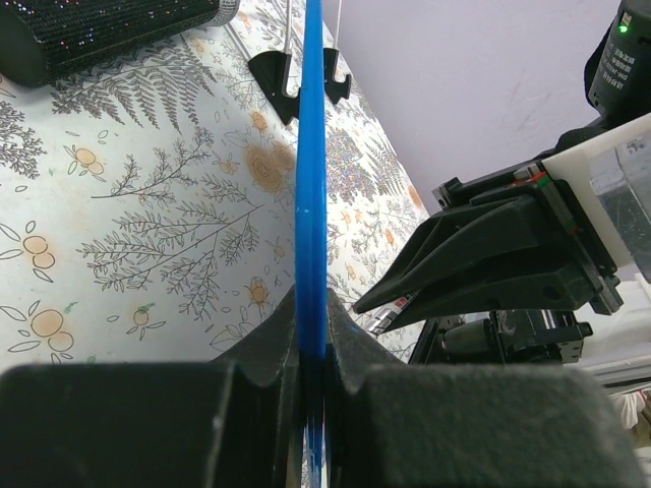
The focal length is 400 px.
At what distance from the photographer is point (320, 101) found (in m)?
0.093

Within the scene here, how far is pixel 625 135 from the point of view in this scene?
14.4cm

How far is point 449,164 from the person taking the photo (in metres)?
0.682

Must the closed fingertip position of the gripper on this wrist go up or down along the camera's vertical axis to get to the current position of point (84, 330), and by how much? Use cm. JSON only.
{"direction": "down", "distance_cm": 2.0}

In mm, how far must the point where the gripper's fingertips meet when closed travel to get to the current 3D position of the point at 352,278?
243

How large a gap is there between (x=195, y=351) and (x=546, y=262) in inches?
7.33

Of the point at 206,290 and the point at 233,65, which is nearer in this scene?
the point at 206,290

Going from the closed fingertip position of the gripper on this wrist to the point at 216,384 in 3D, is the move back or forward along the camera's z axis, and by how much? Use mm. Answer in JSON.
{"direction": "back", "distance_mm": 112}

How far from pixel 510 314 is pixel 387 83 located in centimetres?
44.5

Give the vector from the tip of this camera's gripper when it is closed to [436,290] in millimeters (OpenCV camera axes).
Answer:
(69, 6, 76)

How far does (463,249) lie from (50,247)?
20.0cm

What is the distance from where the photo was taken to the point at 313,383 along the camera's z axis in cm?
9.3

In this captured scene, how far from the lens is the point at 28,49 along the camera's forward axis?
185mm

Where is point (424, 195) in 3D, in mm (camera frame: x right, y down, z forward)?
(192, -93, 716)

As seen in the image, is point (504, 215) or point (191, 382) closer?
point (191, 382)

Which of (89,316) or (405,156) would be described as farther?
(405,156)

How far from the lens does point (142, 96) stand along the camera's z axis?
0.875 feet

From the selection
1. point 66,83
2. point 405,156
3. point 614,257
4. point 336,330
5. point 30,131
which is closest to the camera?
point 336,330

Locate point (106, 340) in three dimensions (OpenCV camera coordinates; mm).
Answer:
(-100, 44, 188)

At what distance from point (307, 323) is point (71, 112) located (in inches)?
8.34

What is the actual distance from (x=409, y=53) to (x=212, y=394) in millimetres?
716

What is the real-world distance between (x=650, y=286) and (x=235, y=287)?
387 millimetres

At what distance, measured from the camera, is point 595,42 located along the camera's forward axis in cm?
54.8

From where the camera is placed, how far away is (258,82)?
394 mm

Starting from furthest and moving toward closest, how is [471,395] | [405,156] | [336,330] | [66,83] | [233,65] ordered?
[405,156], [233,65], [66,83], [336,330], [471,395]

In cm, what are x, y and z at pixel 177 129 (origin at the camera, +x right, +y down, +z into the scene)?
(-9.9, -8.4, 28.1)

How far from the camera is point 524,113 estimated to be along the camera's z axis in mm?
611
